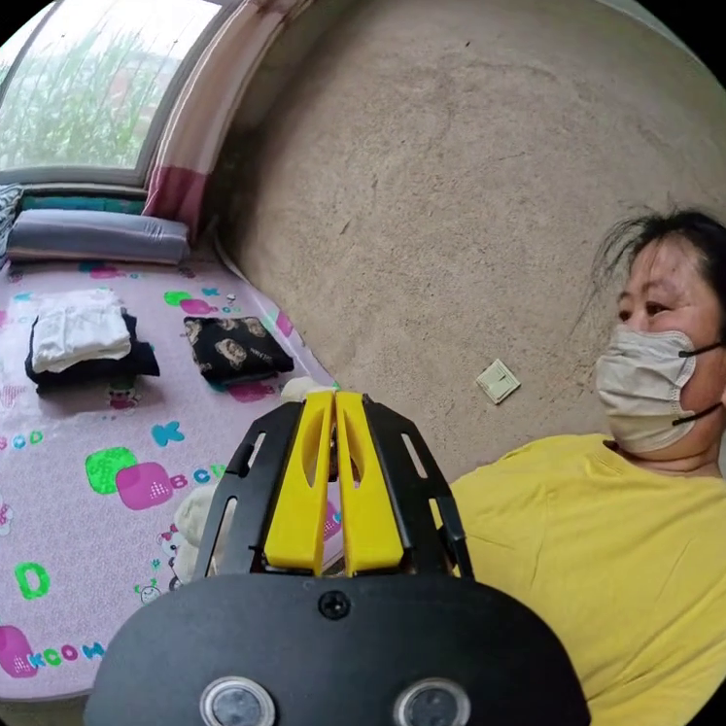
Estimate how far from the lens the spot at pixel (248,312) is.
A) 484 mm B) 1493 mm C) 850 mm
B)
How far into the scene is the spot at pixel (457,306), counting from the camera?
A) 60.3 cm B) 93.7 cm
B)
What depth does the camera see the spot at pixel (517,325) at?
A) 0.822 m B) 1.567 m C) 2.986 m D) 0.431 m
A)
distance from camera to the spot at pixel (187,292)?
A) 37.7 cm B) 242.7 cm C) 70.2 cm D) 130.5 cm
D)
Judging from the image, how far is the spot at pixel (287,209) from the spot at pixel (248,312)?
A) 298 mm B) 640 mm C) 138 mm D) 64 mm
B)
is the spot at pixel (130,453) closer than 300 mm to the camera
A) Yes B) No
B)
